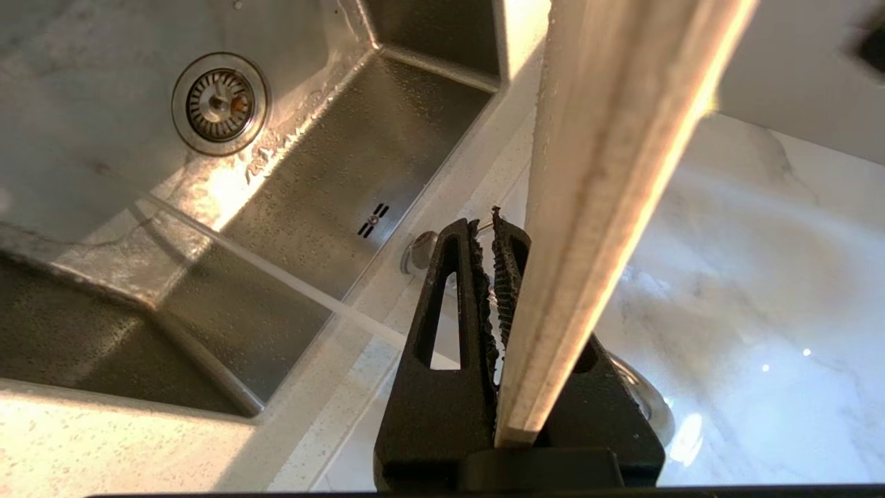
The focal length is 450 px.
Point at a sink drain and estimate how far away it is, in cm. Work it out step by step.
Position in the image: (219, 95)
Edge pixels: (219, 53), (219, 155)
Size in pixels = 155 - 53 = 102 px
Physical size ~ 11.4 cm
Distance from the camera = focal length * physical size / size in pixels = 450 * 11.4 / 102 = 50.3 cm
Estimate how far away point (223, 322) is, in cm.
52.0
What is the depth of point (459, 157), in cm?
57.0
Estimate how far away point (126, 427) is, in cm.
31.1
